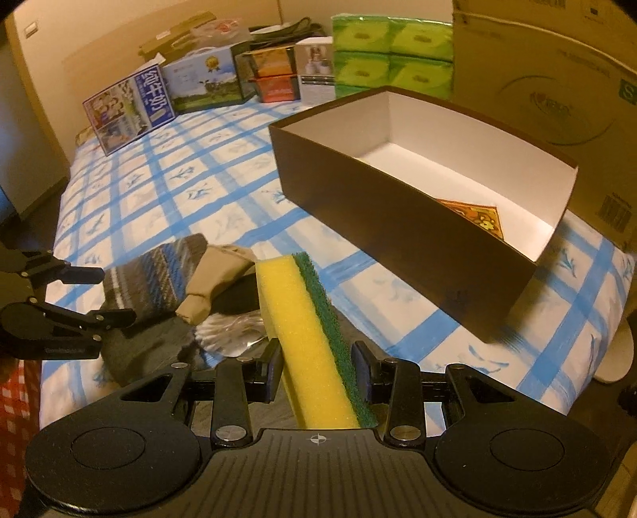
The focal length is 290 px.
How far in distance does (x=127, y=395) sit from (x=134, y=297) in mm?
264

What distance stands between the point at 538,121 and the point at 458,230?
33.2 centimetres

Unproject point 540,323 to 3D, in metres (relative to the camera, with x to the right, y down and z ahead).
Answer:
(0.241, 0.052, 0.255)

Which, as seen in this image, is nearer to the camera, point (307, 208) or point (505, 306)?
point (505, 306)

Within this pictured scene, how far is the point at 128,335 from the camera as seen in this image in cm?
28.1

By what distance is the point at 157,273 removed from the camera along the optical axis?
0.309m

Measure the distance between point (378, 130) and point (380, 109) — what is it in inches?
1.64

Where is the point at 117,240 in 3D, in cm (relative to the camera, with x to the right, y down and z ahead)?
(-35.1, -6.2, 43.5)

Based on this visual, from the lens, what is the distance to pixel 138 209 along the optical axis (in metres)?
0.487

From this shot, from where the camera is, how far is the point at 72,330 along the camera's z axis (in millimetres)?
162

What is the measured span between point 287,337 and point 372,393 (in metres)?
0.053

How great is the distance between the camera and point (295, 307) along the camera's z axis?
0.467 ft

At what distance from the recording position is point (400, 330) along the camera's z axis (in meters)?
0.280

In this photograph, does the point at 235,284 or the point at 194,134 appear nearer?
the point at 235,284

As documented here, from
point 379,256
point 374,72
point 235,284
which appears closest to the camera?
point 235,284

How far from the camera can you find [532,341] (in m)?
0.245

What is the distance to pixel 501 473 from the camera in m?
0.039

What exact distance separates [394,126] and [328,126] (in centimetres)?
14.9

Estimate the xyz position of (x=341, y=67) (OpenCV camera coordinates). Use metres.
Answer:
(0.053, -0.455, 0.537)

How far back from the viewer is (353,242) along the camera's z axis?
0.355 meters

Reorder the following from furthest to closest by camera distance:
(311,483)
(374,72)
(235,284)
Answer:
(374,72) → (235,284) → (311,483)

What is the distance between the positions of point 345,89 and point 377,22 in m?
0.181

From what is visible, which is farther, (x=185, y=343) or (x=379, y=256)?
(x=379, y=256)
